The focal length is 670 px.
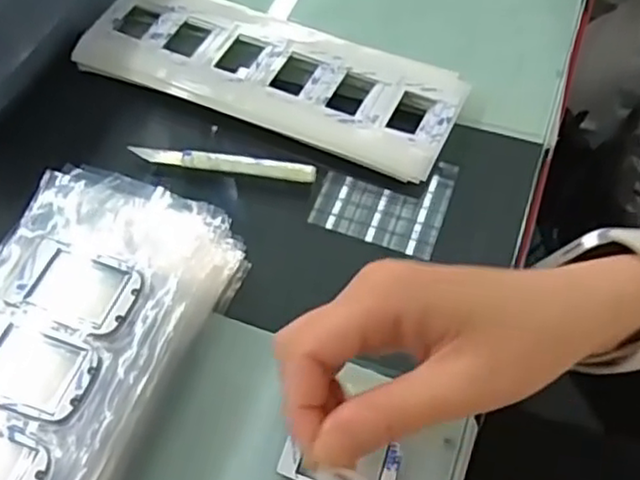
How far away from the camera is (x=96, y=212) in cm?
29.7

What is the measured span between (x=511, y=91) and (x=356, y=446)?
0.683 m

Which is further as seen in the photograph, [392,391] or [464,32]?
[464,32]

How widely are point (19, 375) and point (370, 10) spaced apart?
0.594 metres

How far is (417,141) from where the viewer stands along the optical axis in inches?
15.74

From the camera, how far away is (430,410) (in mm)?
233

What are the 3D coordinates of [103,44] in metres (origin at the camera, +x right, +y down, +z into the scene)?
(-0.140, -0.125, 0.433)

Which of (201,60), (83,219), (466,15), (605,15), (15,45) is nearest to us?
(83,219)

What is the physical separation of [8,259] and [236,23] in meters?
0.242

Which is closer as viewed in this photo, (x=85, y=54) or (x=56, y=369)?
(x=56, y=369)

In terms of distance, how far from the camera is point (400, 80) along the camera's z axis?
0.426 m

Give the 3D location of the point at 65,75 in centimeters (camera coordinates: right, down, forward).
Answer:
(-16.9, -10.9, 44.2)

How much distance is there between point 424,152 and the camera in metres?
0.393

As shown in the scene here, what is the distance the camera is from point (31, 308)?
10.55 inches

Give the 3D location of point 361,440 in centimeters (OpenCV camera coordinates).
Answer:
(1.5, 7.1, 23.4)

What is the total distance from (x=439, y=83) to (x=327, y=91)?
2.74 inches

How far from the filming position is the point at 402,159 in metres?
0.393

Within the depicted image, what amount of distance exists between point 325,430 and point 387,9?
590mm

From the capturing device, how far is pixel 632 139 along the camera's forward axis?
2.330 ft

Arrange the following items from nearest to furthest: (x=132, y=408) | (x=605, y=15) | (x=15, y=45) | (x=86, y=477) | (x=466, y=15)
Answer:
(x=86, y=477) < (x=132, y=408) < (x=15, y=45) < (x=466, y=15) < (x=605, y=15)

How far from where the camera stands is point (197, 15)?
1.486 feet

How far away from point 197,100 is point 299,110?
0.064 metres

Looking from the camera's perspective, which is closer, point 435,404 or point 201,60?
point 435,404
